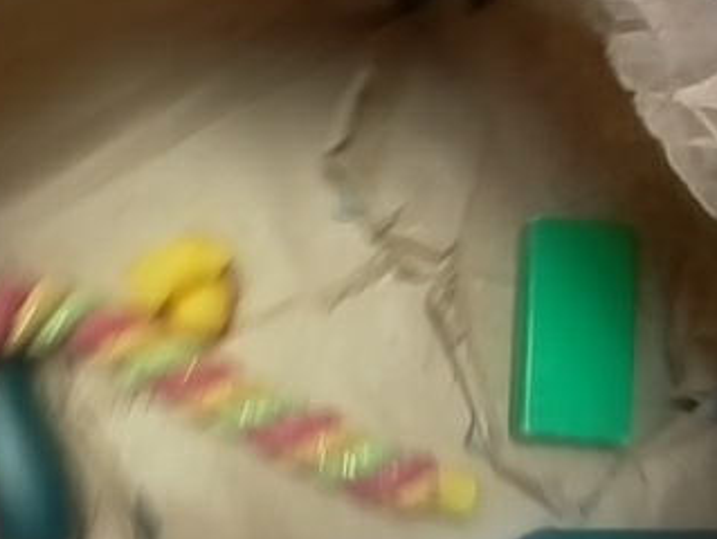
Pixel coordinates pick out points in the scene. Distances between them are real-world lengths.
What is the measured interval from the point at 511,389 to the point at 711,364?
51mm

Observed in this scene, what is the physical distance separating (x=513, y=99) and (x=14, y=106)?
0.495ft

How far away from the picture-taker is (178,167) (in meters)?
0.232

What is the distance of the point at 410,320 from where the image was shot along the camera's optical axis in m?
0.227

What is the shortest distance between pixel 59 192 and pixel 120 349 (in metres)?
0.060

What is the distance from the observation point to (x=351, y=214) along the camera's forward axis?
0.763ft

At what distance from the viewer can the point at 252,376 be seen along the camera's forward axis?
0.706ft

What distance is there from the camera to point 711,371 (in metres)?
0.213

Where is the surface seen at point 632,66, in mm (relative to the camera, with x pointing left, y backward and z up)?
(-47, -142, 35)

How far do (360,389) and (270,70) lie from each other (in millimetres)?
104

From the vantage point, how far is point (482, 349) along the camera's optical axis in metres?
0.227

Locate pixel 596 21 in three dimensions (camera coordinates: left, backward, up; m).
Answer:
(-0.041, -0.142, 0.043)

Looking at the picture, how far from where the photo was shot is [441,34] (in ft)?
0.795

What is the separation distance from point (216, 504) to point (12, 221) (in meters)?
0.109

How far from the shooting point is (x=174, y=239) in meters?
0.225

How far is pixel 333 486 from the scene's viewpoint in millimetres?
210

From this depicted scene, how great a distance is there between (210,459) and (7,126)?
0.394 feet

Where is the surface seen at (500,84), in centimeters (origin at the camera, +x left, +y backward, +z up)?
(-4.2, -24.0, 5.5)
